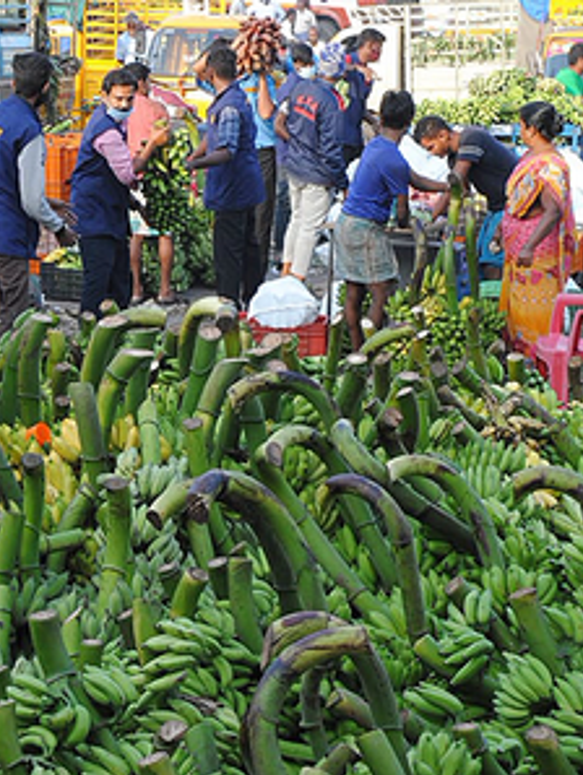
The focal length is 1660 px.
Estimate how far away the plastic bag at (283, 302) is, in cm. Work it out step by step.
Endpoints: (249, 304), (320, 304)
Physical size ≈ 36.5 cm
Size in pixels = 320 - 249 = 71 px
Distance from the camera = focal length · physical size / size in pixels = 1660 · 36.5 / 71 = 853.4 cm
